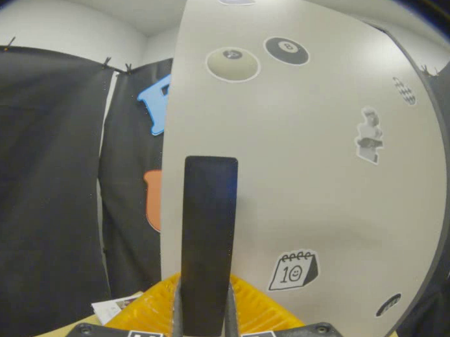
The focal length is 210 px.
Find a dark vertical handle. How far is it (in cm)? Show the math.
Location: (211, 172)
Edges: (182, 245), (232, 247)
Size in pixels = sqrt((232 - 182)**2 + (247 - 245)**2) = 50 px
Actual size ~ 3.2 cm
Distance = focal length * actual size / size in pixels = 210 * 3.2 / 50 = 13.4 cm
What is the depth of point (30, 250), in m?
0.69
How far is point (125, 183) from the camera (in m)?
0.95
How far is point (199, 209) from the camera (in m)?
0.13
